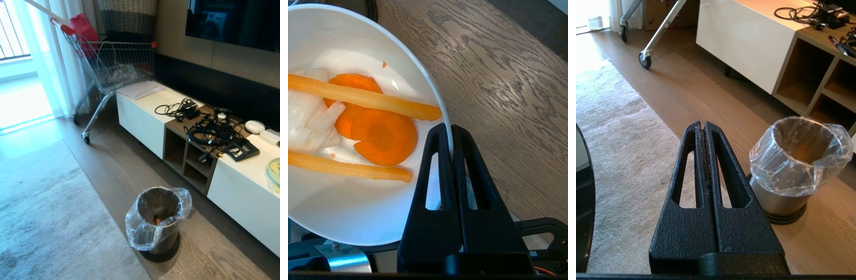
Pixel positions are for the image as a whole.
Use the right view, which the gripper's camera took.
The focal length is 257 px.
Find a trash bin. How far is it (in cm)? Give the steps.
Pixel: (797, 163)
Edge pixels: (762, 135), (820, 186)
Size in pixels = √((820 − 762)² + (186 − 135)²) = 77 px
Real size ≈ 21.3 cm
Distance = focal length × real size ÷ size in pixels = 257 × 21.3 ÷ 77 = 71.1 cm
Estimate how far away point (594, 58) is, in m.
1.54
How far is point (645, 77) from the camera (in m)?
1.44
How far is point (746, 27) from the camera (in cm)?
116.8
